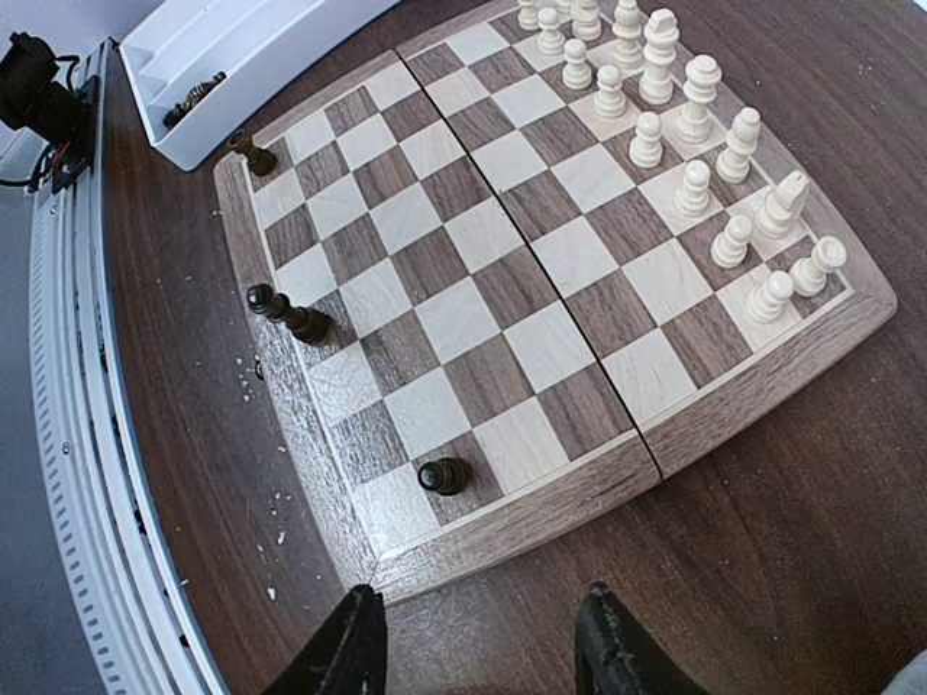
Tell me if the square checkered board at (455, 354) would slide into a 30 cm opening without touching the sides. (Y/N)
Y.
